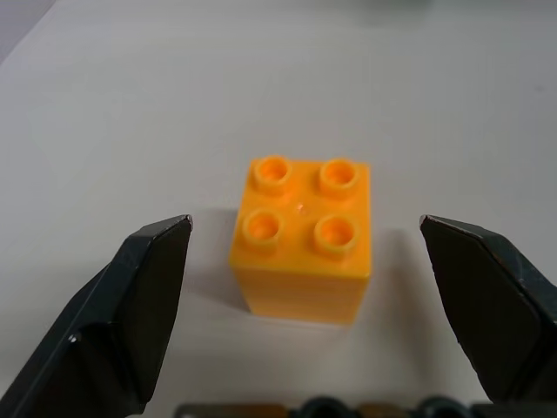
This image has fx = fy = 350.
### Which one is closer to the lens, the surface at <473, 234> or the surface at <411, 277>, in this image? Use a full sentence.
Measured from the camera, the closer of the surface at <473, 234> and the surface at <411, 277> is the surface at <473, 234>.

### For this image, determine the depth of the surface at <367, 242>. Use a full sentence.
The photo places the surface at <367, 242> at a depth of 0.072 m.

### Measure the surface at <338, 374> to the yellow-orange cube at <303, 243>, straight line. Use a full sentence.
The surface at <338, 374> and the yellow-orange cube at <303, 243> are 0.039 m apart.

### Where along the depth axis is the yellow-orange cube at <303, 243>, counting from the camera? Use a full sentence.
The distance between the lens and the yellow-orange cube at <303, 243> is 0.076 m.

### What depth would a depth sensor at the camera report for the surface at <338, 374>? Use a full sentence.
The surface at <338, 374> appears at a camera distance of 0.089 m.

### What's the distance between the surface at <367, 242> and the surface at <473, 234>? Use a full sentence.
The direct distance between the surface at <367, 242> and the surface at <473, 234> works out to 0.026 m.

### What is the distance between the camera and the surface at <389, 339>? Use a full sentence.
Relative to the camera, the surface at <389, 339> sits at a depth of 0.092 m.

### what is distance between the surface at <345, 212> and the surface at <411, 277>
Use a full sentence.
The real-world distance between the surface at <345, 212> and the surface at <411, 277> is approximately 0.034 m.

